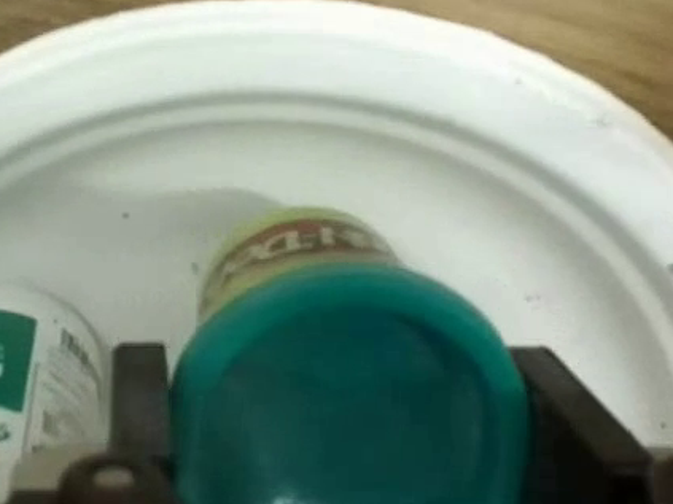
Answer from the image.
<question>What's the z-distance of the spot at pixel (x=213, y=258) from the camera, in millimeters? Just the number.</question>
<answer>207</answer>
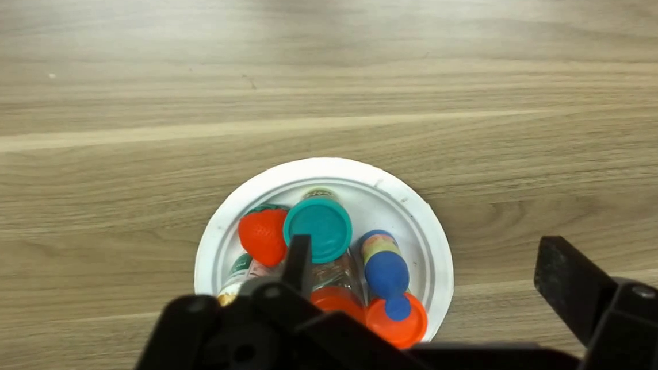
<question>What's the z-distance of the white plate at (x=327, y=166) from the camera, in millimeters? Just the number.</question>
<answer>335</answer>
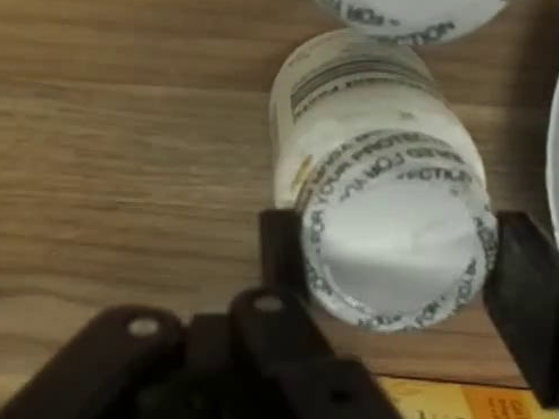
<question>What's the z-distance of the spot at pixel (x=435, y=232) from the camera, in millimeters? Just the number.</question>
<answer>161</answer>
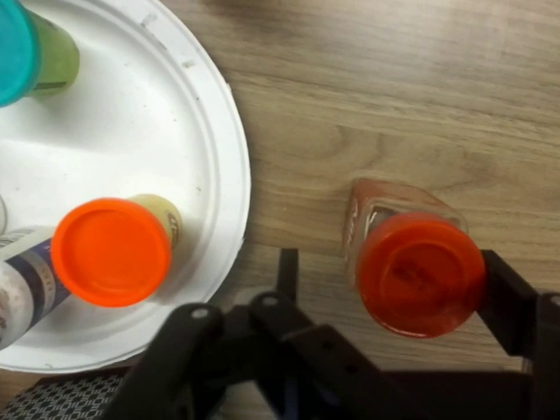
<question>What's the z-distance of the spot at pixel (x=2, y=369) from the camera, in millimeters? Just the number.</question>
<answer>272</answer>
